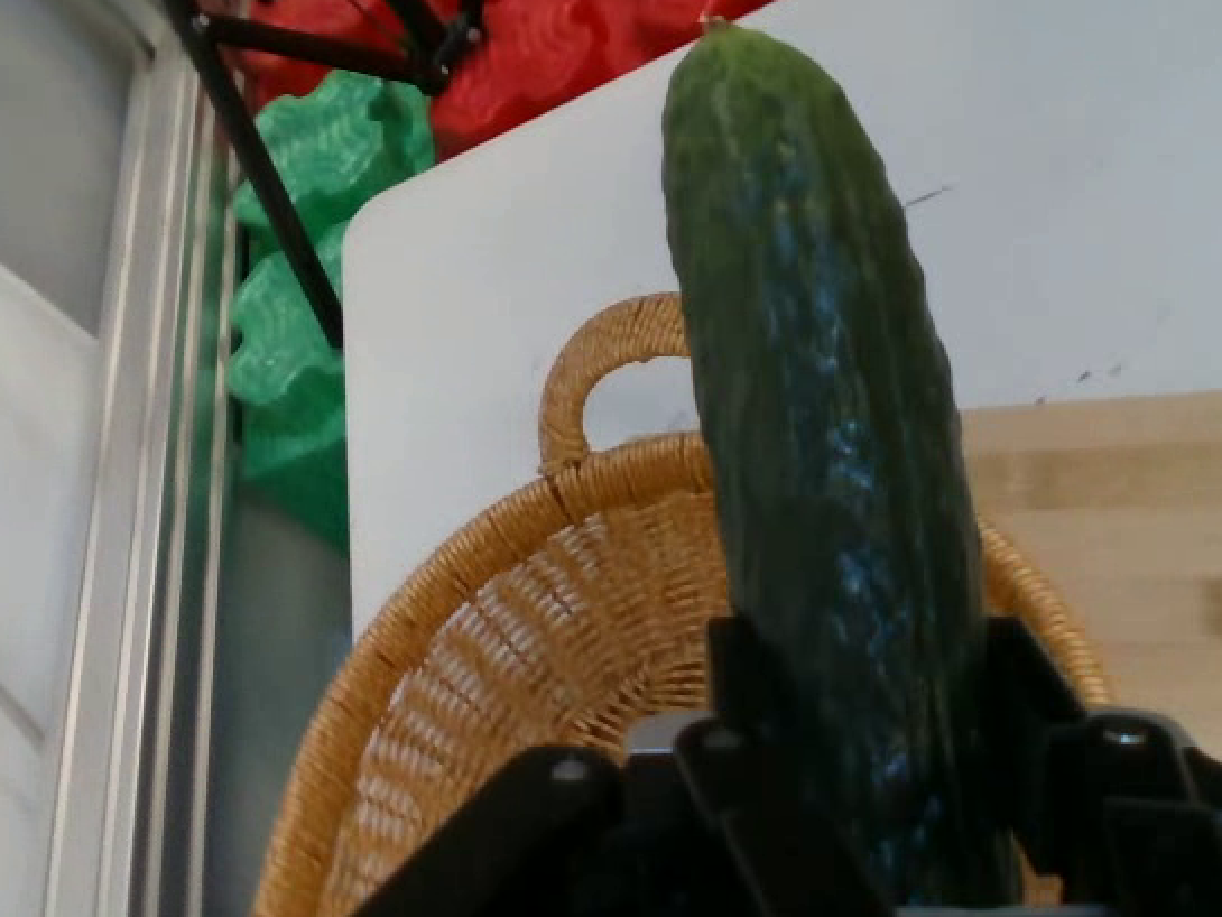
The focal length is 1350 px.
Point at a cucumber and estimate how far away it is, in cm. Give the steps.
Pixel: (821, 359)
Edges: (716, 489), (957, 447)
Size in the image = √((957 - 716)² + (489 - 447)²) = 245 px
Real size ≈ 3.0 cm
Depth = focal length × real size / size in the image = 1350 × 3.0 / 245 = 16.5 cm
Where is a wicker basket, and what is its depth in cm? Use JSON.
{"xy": [545, 626], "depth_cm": 49.1}
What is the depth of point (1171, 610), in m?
0.432
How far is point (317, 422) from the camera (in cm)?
80.6
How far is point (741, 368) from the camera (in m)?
0.168
